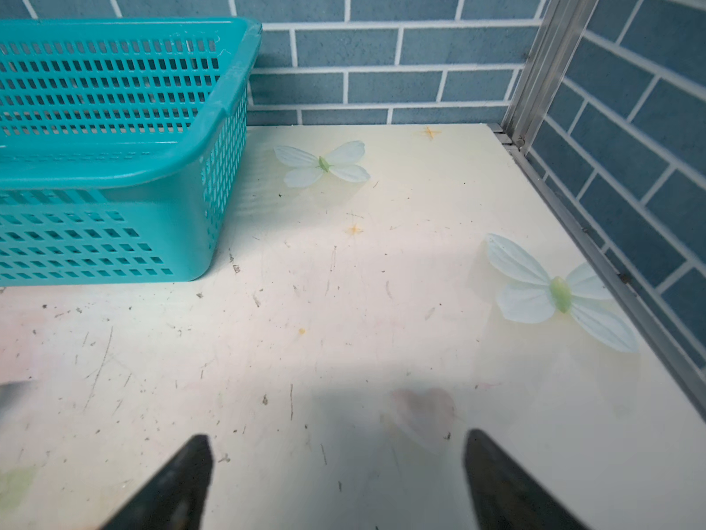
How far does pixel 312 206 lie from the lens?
0.281m

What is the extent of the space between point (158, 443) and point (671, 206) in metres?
0.417

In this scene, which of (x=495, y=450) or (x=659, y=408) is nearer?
(x=495, y=450)

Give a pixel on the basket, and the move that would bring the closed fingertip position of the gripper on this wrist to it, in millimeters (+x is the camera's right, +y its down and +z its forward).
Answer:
[86,175], offset (-105, -90, 28)

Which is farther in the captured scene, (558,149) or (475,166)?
(558,149)

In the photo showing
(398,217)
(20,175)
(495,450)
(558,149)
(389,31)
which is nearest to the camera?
(495,450)

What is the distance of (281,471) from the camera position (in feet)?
0.473

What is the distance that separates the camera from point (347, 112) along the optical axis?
416 mm

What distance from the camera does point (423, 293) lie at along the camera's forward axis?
223 millimetres

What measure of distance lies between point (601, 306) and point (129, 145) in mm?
474

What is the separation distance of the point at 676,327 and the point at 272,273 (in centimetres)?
33.6

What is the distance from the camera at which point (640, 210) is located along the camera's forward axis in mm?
299

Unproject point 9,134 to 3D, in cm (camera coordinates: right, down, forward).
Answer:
(-38.6, -13.8, 31.7)

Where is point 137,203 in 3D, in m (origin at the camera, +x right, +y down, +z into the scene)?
(-0.109, -0.029, 0.145)

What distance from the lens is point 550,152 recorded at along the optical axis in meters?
0.405

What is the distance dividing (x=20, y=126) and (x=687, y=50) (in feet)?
2.107

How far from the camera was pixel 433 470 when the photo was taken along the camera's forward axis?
5.89 inches

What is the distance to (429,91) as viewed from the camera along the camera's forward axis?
412 mm
